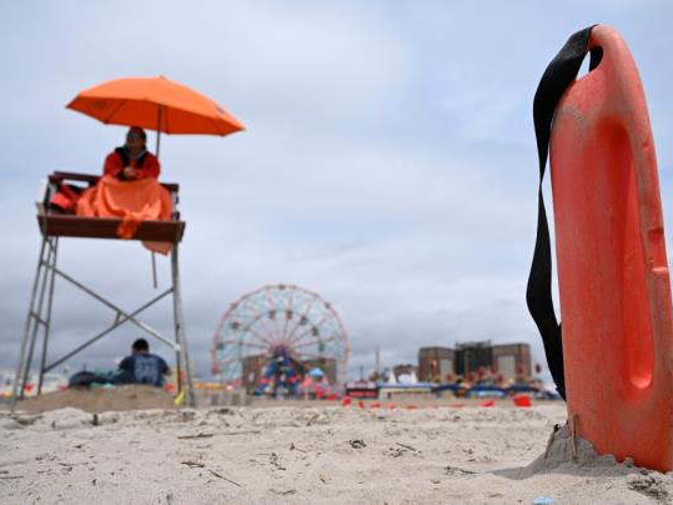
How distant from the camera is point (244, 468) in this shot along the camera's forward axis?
231 centimetres

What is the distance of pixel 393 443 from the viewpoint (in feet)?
9.77

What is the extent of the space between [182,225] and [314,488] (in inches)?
188

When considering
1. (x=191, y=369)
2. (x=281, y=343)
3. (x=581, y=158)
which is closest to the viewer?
(x=581, y=158)

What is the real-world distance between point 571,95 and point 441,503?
138 centimetres

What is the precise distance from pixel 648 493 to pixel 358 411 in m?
4.67

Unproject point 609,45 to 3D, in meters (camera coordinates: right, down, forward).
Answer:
(0.87, -0.65, 1.84)

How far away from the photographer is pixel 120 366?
728 cm

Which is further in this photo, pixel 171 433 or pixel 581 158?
pixel 171 433

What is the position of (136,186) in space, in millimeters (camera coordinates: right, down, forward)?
(-2169, -712, 6426)

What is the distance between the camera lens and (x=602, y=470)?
173cm

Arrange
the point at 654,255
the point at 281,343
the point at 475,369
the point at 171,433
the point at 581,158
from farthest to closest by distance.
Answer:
the point at 475,369, the point at 281,343, the point at 171,433, the point at 581,158, the point at 654,255

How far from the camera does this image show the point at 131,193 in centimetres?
638

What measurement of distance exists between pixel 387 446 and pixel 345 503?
46.0 inches

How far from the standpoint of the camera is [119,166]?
21.4 ft

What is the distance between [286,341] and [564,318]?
30.2 metres

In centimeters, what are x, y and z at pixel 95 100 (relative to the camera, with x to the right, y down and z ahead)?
(-287, -181, 706)

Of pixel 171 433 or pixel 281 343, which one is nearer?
pixel 171 433

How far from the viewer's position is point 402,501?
5.54ft

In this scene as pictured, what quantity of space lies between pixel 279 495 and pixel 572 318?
1102 millimetres

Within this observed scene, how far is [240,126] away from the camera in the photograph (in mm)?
7412

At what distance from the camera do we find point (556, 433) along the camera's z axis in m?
2.02
